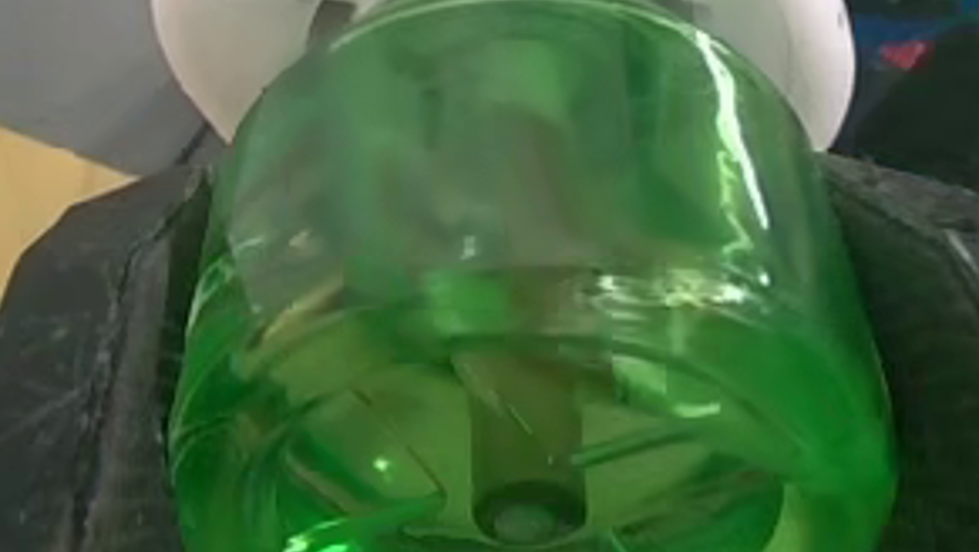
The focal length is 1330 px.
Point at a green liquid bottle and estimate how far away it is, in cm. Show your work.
Pixel: (536, 415)
Endpoints: (190, 331), (866, 331)
Size in the image = 866 − 190 = 676 px
Physical size ≈ 4.0 cm
Depth = focal length × physical size ÷ size in the image = 1330 × 4.0 ÷ 676 = 7.9 cm
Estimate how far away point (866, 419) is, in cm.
7.5
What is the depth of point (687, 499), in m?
0.080
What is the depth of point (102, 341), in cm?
7.3
